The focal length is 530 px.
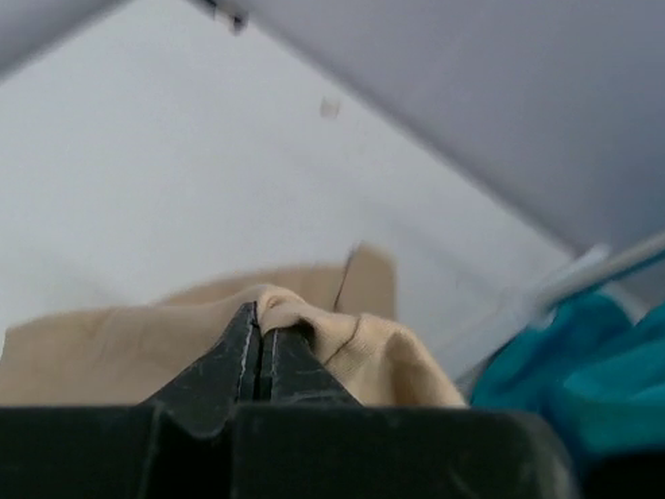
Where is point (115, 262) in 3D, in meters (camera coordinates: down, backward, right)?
(0.011, -0.438, -0.185)

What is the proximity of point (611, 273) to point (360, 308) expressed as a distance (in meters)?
0.214

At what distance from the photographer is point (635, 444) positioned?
325 mm

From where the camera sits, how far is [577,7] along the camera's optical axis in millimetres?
567

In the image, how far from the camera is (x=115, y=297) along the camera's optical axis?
0.424 meters

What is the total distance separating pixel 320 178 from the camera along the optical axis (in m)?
0.588

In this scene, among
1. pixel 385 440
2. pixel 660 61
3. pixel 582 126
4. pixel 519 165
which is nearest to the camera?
pixel 385 440

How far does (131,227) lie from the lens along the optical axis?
460mm

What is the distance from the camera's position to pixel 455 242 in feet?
2.073

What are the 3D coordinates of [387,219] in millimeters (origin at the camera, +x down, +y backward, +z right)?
(-34, -602, 61)

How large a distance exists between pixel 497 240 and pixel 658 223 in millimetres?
225

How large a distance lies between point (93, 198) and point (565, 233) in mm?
595

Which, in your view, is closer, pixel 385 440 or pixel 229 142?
pixel 385 440

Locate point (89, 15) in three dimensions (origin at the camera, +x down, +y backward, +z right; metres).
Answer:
(-0.268, -0.584, -0.277)

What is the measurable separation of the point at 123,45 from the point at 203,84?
9.3cm

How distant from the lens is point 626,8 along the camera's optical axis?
55.3 cm

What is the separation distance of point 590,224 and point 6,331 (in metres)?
0.709

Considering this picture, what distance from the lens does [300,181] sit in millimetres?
573

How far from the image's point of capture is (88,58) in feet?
1.729

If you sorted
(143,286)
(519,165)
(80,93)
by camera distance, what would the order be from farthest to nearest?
(519,165) > (80,93) > (143,286)

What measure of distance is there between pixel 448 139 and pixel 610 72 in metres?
0.199

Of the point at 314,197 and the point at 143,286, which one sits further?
the point at 314,197
